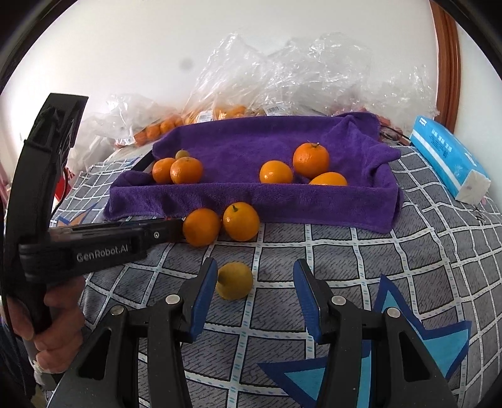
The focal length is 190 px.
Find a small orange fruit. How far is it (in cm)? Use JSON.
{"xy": [241, 220], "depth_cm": 15.1}
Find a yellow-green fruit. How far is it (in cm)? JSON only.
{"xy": [234, 285], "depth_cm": 12.0}
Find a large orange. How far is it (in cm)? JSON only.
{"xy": [311, 158], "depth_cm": 19.4}
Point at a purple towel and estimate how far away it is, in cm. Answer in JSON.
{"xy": [232, 149], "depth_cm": 29.1}
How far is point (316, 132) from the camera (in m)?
0.291
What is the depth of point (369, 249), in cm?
14.1
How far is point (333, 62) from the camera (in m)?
0.225
